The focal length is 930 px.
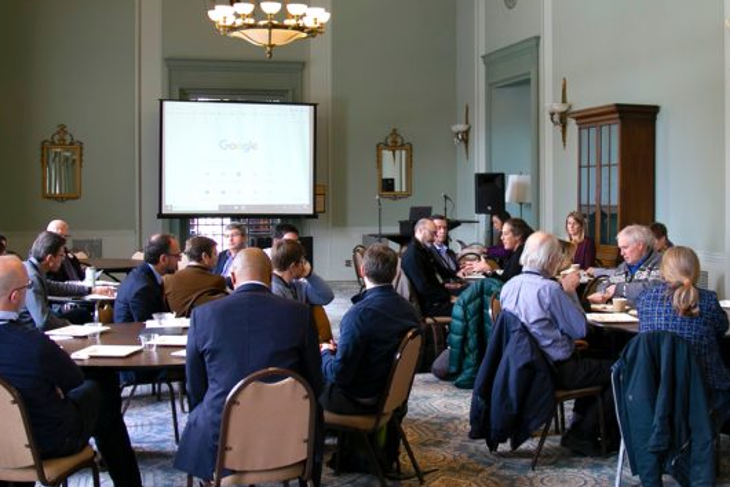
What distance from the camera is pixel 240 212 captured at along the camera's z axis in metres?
14.0

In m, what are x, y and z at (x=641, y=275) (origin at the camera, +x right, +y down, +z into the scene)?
(2.04, 0.24, 6.77)

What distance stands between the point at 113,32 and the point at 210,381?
11.3 meters

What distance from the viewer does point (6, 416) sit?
3623 millimetres

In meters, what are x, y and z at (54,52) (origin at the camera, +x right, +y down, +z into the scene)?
(-4.57, -2.82, 13.83)

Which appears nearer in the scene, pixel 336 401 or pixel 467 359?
pixel 336 401

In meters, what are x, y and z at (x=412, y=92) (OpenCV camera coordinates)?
(0.77, -2.44, 14.88)

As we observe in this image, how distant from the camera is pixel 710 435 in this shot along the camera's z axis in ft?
14.1

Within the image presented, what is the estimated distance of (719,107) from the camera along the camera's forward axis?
8.37 meters

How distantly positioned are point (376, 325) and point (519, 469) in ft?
4.30

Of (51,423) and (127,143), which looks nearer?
(51,423)

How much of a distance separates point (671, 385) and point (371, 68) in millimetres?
11083

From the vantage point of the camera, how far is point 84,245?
13.9 meters

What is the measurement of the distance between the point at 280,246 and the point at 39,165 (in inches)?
361

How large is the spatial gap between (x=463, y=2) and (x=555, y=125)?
414 centimetres

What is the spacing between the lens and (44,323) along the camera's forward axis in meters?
5.98

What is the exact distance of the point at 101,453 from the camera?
14.9ft

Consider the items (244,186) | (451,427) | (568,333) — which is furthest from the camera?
(244,186)

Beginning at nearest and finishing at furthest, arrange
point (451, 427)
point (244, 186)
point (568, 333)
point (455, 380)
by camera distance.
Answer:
point (568, 333)
point (451, 427)
point (455, 380)
point (244, 186)

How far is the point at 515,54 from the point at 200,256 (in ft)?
25.7

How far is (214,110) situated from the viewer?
1396 centimetres

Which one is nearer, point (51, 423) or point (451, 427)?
point (51, 423)

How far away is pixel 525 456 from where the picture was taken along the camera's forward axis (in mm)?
5251
